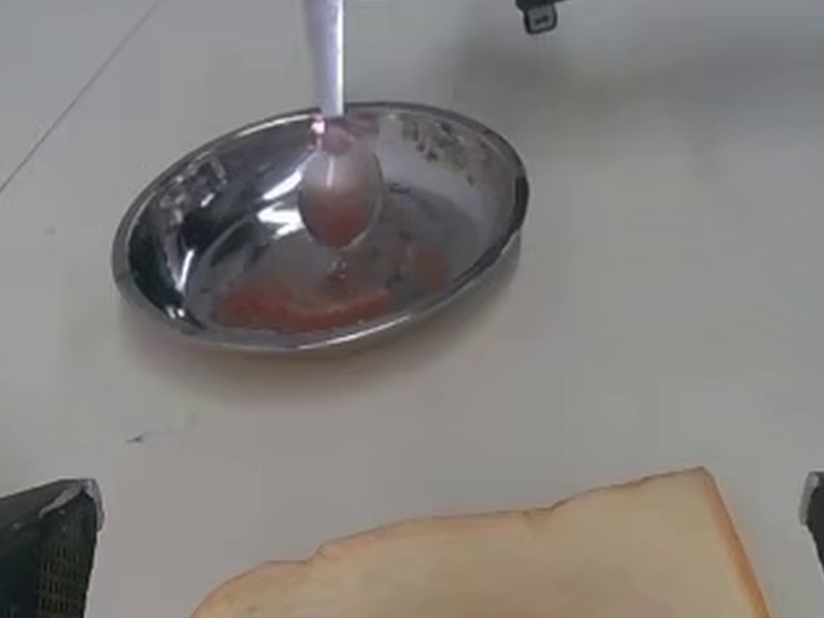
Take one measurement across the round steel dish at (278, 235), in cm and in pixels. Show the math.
Physical size: about 13.5 cm
Edges: (114, 257), (527, 203)
Size in the image = sqrt((527 - 114)^2 + (257 - 203)^2) = 417 px
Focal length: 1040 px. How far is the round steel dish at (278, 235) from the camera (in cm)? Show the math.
Depth = focal length * physical size / size in the image = 1040 * 13.5 / 417 = 33.7 cm
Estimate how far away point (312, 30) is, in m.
0.346
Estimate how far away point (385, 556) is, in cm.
24.9
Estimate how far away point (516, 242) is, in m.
0.344
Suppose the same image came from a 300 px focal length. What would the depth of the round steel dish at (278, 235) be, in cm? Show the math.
Depth = focal length * physical size / size in the image = 300 * 13.5 / 417 = 9.7 cm
